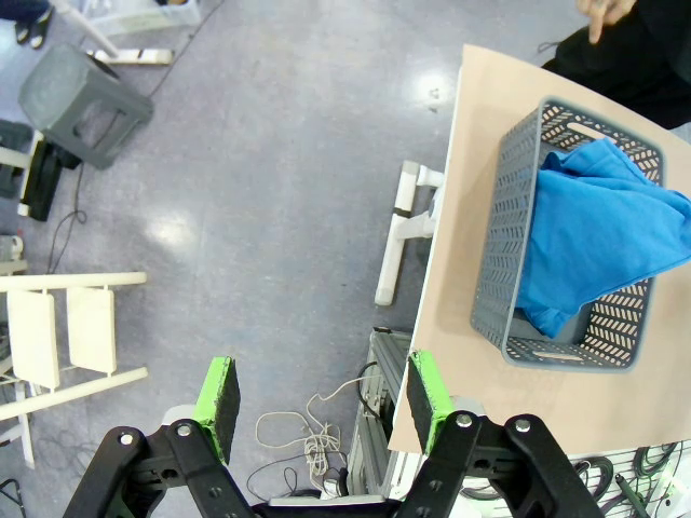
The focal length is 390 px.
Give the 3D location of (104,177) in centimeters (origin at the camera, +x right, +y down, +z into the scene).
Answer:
(-93.9, -32.6, 129.8)

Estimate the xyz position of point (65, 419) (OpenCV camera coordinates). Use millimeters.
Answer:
(-1258, 710, 1329)

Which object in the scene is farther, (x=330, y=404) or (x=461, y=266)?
(x=330, y=404)

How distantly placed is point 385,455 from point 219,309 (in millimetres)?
772

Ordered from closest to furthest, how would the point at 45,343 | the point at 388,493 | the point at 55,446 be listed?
the point at 388,493 → the point at 45,343 → the point at 55,446

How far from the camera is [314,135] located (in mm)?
1331

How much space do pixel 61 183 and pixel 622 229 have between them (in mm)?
1756

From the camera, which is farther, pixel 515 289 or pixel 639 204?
pixel 515 289

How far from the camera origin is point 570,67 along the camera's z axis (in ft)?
2.686

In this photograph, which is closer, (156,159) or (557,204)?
(557,204)

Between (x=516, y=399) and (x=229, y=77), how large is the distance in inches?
54.04

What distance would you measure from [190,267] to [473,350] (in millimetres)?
1100

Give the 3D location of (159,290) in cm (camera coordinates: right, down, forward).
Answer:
(-68.4, 10.9, 132.6)

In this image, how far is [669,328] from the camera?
52.9cm

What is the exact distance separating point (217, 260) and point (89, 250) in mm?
558

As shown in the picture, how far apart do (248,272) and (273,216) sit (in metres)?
0.214

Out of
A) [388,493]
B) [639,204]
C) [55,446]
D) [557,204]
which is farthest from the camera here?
[55,446]

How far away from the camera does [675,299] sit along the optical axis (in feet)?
1.725

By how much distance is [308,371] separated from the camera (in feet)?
4.456

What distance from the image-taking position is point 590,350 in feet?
1.588

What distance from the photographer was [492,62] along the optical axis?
48.7 centimetres

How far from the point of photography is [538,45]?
137.0 centimetres

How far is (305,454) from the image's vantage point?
1.366 m
